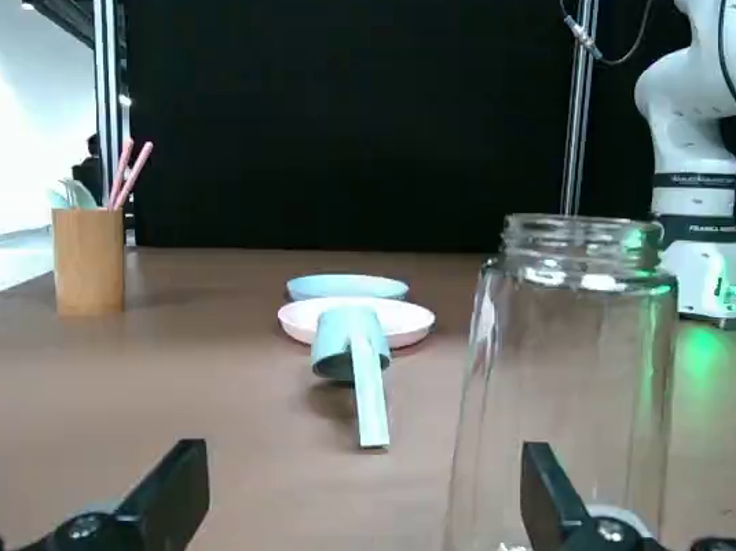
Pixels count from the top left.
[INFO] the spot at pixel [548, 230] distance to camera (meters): 0.18
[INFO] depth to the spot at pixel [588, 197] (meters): 1.38
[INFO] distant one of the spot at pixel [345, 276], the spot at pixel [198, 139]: spot at pixel [198, 139]
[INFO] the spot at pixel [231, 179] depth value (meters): 1.31
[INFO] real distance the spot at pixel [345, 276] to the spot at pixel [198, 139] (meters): 0.63
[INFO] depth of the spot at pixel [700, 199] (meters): 0.72
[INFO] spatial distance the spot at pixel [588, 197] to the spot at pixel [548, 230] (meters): 1.32
